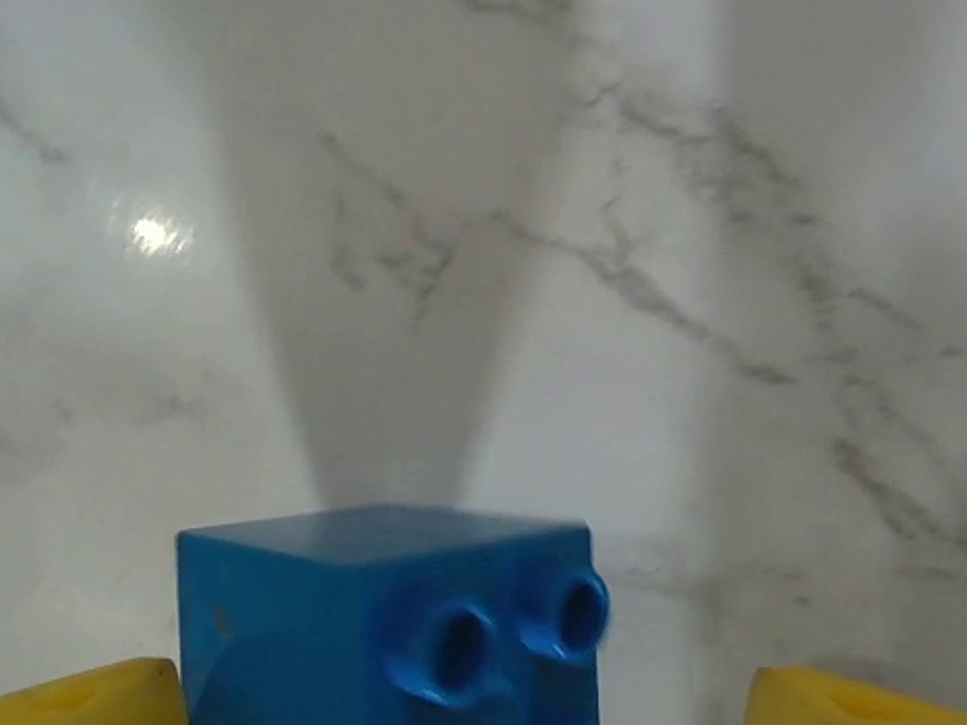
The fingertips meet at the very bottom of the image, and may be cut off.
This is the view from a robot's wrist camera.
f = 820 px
the blue lego at 388,686 lateral position vs fingertips (millimeters; use signs: + is left)	+7
sensor-to-blue lego at 388,686 distance (millimeters)	71
